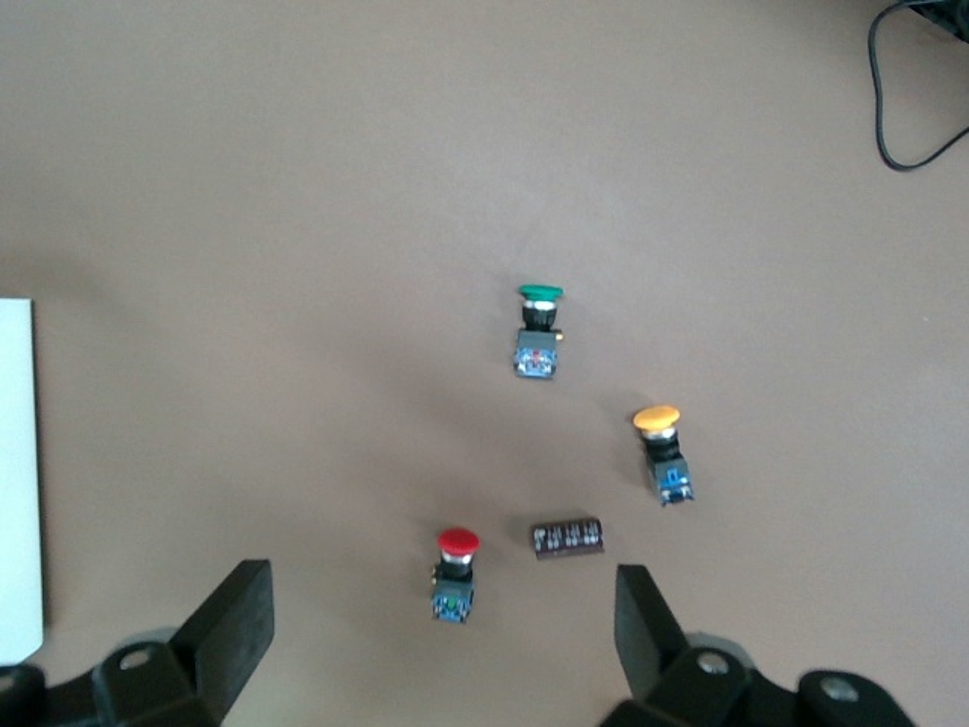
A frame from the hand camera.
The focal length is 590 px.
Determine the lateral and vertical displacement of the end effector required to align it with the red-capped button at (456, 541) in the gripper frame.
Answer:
Left: 1.5 centimeters, down: 14.1 centimeters.
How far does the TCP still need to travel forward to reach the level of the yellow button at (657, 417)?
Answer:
About 32.5 centimeters.
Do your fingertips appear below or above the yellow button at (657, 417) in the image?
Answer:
Below.
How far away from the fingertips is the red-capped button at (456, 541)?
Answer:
About 37.9 centimeters.
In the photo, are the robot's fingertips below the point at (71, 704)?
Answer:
No.
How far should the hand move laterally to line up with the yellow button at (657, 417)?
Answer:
Right: 15.6 centimeters.
